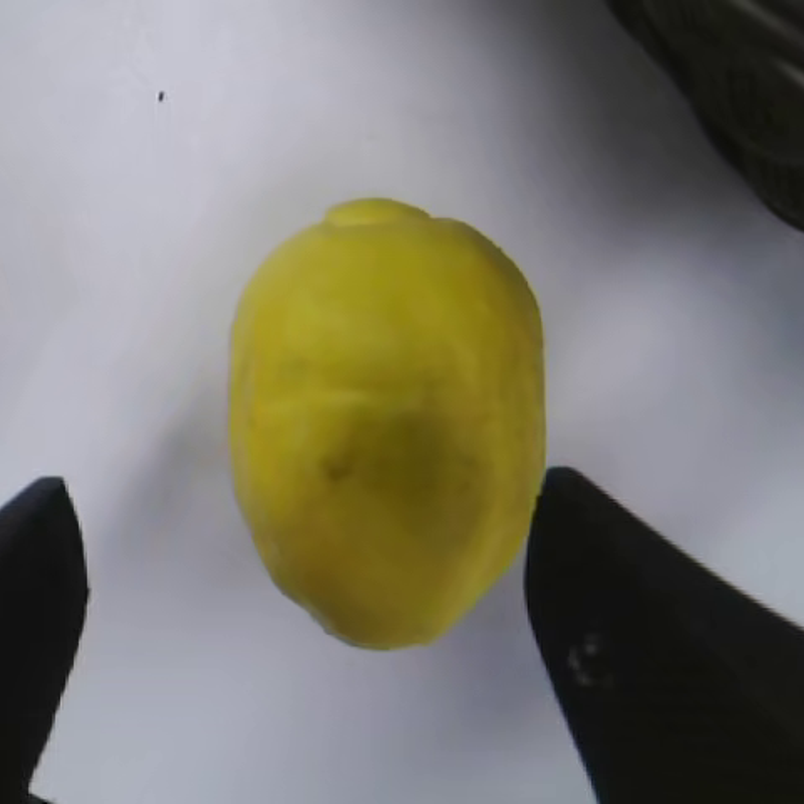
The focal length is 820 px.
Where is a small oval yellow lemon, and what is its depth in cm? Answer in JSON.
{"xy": [386, 419], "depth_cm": 13.0}
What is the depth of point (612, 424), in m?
0.185
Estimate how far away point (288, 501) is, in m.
0.135
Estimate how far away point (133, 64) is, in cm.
16.9
